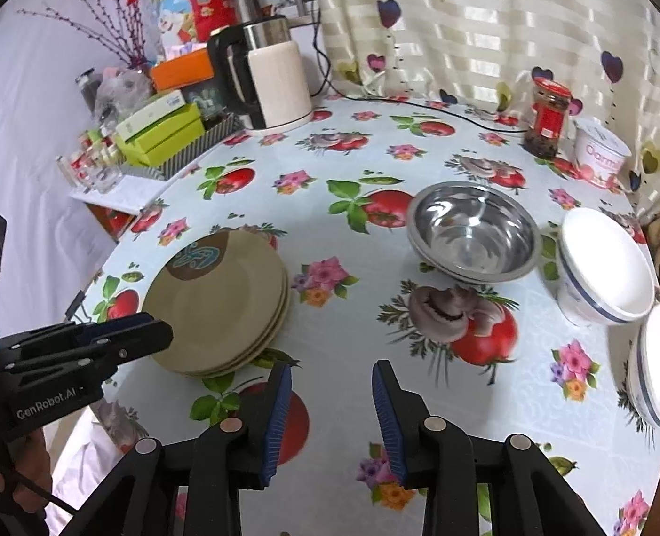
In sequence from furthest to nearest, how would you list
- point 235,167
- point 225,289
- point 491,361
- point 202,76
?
point 202,76 > point 235,167 > point 225,289 > point 491,361

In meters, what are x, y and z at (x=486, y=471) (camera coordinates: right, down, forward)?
(0.044, 0.055, 0.057)

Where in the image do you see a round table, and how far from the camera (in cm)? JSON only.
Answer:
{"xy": [494, 426], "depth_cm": 16.0}

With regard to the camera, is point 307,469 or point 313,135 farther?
point 313,135

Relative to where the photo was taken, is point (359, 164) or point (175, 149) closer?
point (359, 164)

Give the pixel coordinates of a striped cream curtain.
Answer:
(494, 31)

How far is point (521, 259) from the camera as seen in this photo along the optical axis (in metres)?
0.215

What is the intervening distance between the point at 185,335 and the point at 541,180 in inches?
19.13

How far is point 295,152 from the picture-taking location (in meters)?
0.439

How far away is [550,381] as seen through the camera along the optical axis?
168 millimetres

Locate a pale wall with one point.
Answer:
(14,69)

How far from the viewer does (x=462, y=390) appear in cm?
18.3

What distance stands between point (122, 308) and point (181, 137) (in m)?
0.391

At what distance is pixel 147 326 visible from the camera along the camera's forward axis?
0.468 ft

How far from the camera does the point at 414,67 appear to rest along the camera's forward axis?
469mm

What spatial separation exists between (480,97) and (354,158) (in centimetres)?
34.3

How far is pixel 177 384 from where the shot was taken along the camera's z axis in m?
0.220

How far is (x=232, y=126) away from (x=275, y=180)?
30.1 centimetres

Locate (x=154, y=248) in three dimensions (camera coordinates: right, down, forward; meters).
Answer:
(-0.246, -0.033, 0.353)

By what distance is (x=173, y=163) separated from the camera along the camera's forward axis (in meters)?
0.484
